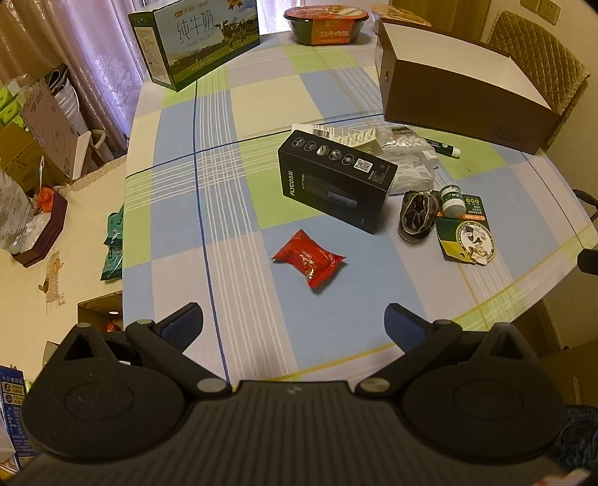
[request] From the surface at [134, 60], how far is the surface at [443, 214]?
Options: 162.0 centimetres | 20.8 centimetres | 81.7 centimetres | 41.3 centimetres
[reply] 162.0 centimetres
[request] Give me the range from the camera to the surface at [281, 320].
Options: 12.6 centimetres | 18.7 centimetres | 27.8 centimetres
[reply] 27.8 centimetres
[request] Which is further into the scene, the surface at [443, 214] or the surface at [122, 191]?
Options: the surface at [443, 214] | the surface at [122, 191]
[reply] the surface at [122, 191]
[request] Report the depth difference of the surface at [108, 277] with respect to the surface at [471, 286].
Options: 6.7 centimetres | 18.0 centimetres | 10.9 centimetres | 29.5 centimetres
[reply] 29.5 centimetres
[request] Checking: how far is the surface at [234, 93] from my camera right now?
Options: 32.6 centimetres | 48.0 centimetres | 22.2 centimetres | 15.1 centimetres
[reply] 48.0 centimetres
[request] Need depth of the surface at [134, 60] from the camera.
Options: 209.2 centimetres | 58.4 centimetres | 110.5 centimetres
[reply] 110.5 centimetres
[request] From the surface at [281, 320], how far is the surface at [108, 277]?
Options: 105.6 centimetres | 53.3 centimetres
[reply] 53.3 centimetres
[request] how far away is the surface at [234, 93] from the surface at [471, 286]
Options: 50.8 centimetres | 24.9 centimetres
[reply] 50.8 centimetres
